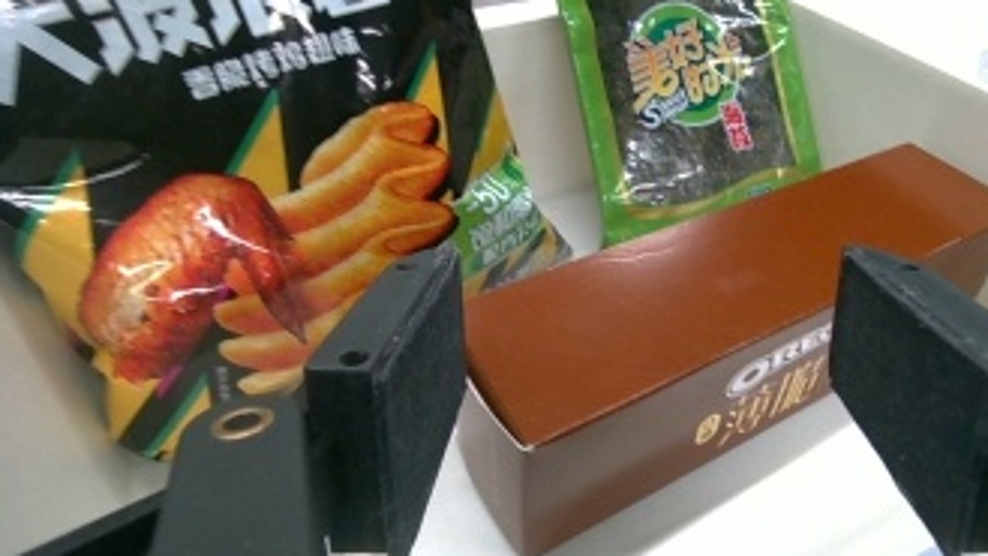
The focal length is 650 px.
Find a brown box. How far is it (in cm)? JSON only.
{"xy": [647, 353], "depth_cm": 15.7}
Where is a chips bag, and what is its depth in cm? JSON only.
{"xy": [229, 121], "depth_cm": 15.7}
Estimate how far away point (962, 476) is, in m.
0.073
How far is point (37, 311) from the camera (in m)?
0.161
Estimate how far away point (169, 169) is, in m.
0.154
